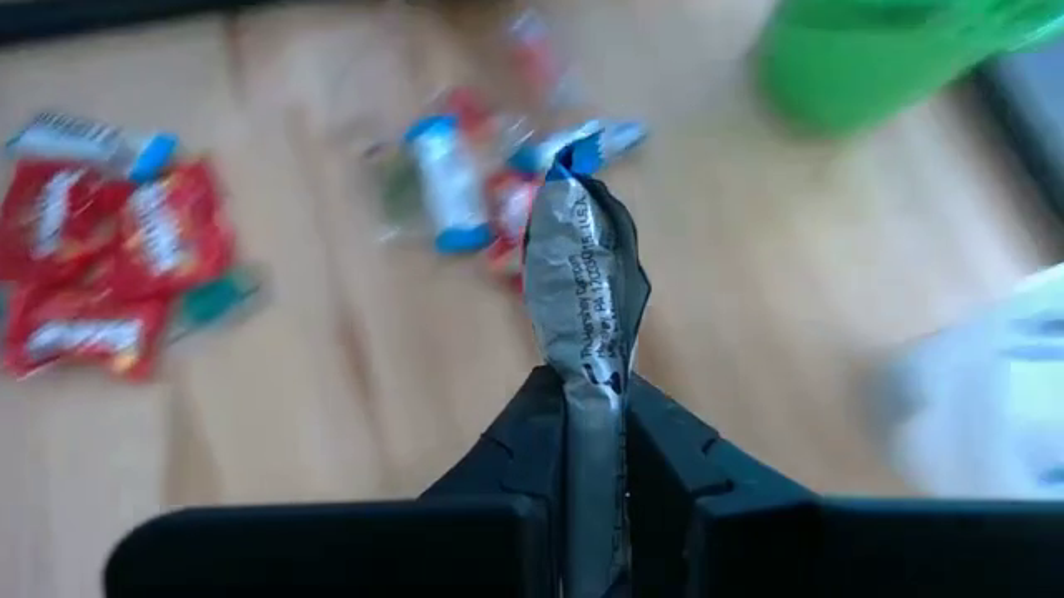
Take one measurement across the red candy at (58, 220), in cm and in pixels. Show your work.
Real size ≈ 7.4 cm
Edges: (36, 282), (78, 165)
Size in pixels = √((78 − 36)² + (282 − 165)²) = 124 px
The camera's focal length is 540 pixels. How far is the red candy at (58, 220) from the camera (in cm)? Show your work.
Depth = focal length × real size / size in pixels = 540 × 7.4 / 124 = 32.2 cm
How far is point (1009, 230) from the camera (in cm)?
40.0
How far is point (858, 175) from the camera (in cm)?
39.9
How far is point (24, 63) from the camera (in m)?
0.354
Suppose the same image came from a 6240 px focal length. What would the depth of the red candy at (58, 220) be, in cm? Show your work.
Depth = focal length × real size / size in pixels = 6240 × 7.4 / 124 = 372.4 cm
